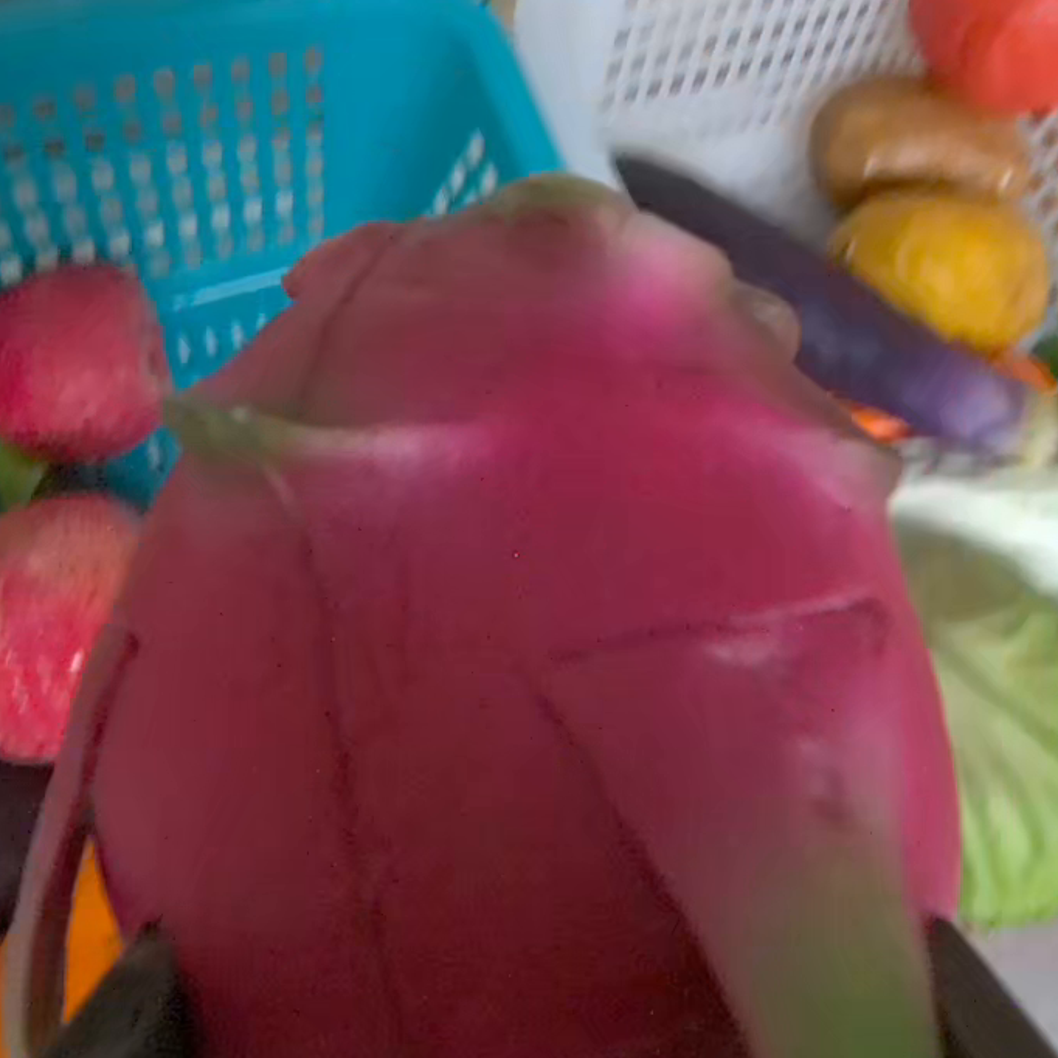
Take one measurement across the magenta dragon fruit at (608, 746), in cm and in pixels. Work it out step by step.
Real size ~ 7.6 cm
Edges: (67, 746), (945, 746)
Size in the image = 945 - 67 = 878 px
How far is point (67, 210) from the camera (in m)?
0.301
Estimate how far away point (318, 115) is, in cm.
31.8
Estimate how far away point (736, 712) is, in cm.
7.5
